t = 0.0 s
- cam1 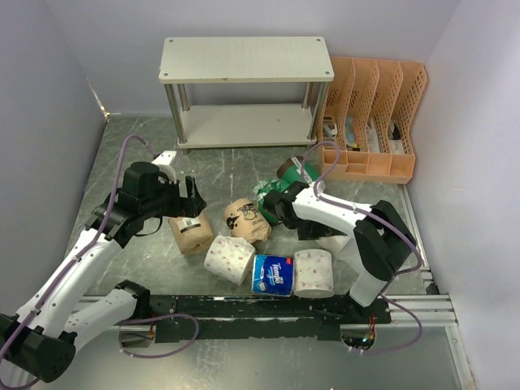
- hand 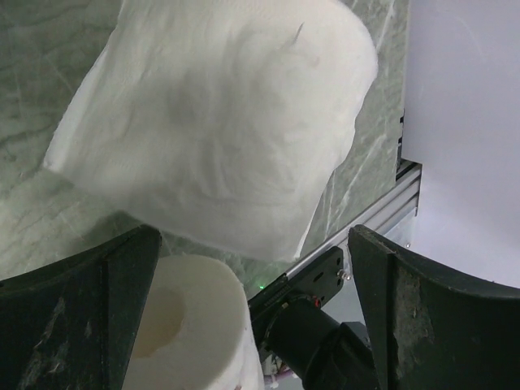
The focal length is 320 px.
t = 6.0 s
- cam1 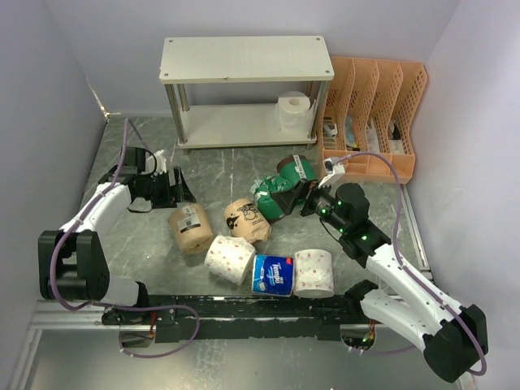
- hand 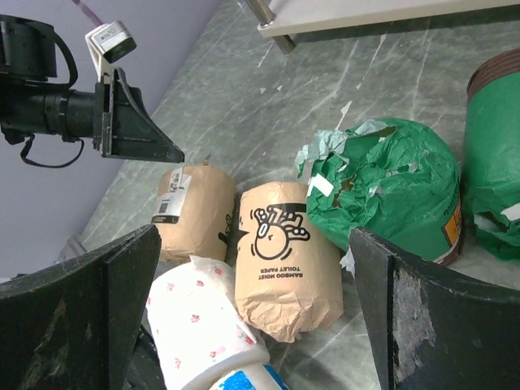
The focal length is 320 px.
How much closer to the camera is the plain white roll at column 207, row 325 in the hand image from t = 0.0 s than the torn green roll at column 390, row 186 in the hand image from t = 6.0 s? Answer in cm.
3.6 cm
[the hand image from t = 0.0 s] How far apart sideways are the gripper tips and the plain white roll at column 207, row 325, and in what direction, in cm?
Left: 2.7 cm
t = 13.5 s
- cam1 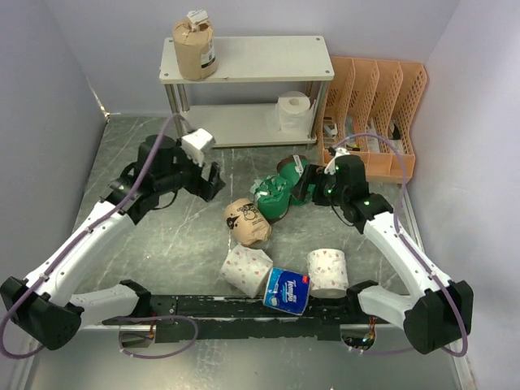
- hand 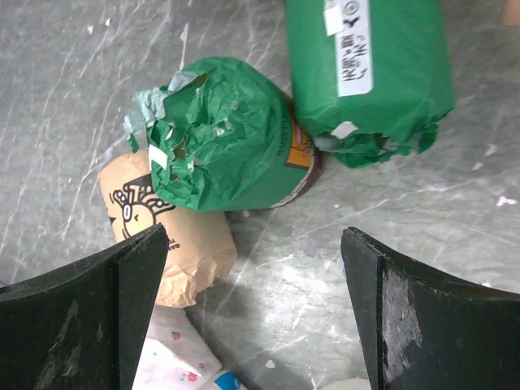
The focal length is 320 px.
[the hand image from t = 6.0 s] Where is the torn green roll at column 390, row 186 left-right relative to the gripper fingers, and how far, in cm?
Right: 8.0 cm
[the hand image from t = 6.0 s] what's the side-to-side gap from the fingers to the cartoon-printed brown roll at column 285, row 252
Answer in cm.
Right: 2.0 cm
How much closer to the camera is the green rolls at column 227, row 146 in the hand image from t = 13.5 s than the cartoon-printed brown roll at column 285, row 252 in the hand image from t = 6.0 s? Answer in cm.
10.2 cm
